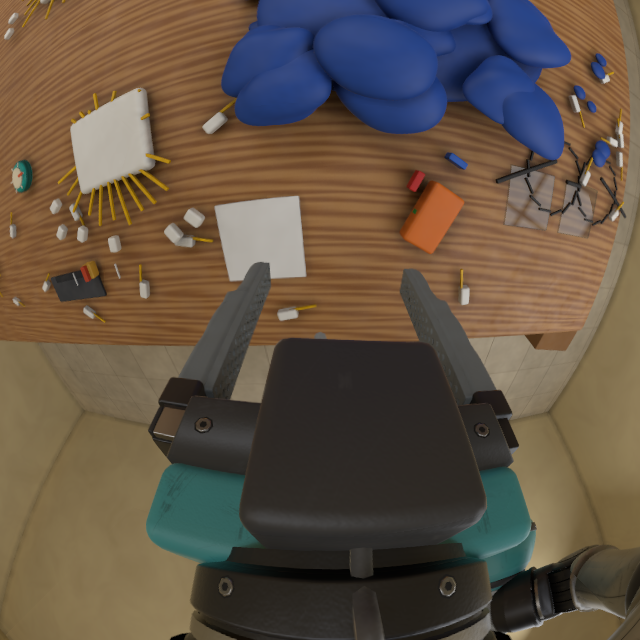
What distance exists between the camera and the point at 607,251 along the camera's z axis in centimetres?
33.0

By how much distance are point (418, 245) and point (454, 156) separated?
0.130 meters

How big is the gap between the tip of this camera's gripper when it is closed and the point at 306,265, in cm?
23.8

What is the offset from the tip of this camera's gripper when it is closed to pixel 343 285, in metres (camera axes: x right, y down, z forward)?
(0.025, -0.026, 0.247)

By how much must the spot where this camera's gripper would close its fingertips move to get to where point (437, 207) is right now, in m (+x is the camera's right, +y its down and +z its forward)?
(0.139, -0.116, 0.143)

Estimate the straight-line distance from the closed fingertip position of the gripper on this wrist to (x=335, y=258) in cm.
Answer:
23.1

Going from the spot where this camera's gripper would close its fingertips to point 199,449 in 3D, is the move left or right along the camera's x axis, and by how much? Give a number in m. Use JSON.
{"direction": "left", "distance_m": 0.036}

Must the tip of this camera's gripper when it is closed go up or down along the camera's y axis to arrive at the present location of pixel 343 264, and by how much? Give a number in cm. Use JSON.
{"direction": "up", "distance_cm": 5.4}

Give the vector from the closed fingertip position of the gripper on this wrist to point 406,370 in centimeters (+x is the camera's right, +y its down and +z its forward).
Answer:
(0.4, 3.5, -12.2)

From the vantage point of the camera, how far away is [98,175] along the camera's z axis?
0.930 ft

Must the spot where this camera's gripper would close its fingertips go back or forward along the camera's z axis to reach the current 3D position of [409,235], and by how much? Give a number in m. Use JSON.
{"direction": "forward", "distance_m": 0.168}

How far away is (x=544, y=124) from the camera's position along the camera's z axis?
180 mm

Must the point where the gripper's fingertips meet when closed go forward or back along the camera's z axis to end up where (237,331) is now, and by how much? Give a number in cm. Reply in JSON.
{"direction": "back", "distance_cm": 6.0}

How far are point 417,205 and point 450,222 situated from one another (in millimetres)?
49

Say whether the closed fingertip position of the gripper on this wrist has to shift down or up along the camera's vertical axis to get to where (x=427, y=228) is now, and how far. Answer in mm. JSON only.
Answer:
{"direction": "up", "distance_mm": 92}

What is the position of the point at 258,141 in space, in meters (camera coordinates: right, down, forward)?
(-0.079, -0.228, 0.297)

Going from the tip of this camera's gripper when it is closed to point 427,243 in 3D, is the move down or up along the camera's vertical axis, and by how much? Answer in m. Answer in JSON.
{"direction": "up", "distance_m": 0.075}

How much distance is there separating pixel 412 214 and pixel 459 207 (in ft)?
0.212

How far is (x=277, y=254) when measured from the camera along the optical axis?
38.4cm

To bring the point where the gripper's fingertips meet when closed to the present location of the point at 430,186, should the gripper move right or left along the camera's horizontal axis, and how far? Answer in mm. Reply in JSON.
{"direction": "right", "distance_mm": 131}
